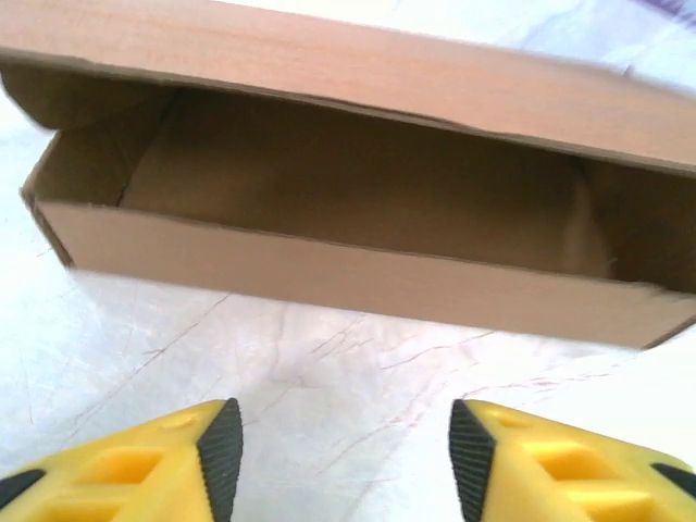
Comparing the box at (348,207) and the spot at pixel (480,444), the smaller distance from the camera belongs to the spot at pixel (480,444).
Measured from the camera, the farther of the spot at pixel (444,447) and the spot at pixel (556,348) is the spot at pixel (556,348).
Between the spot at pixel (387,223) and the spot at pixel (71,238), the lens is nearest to the spot at pixel (71,238).
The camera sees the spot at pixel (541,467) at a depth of 6.4 centimeters.
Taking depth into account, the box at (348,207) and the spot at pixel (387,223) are 2.3 centimeters apart.
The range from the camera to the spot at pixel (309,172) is 24.4 centimeters.
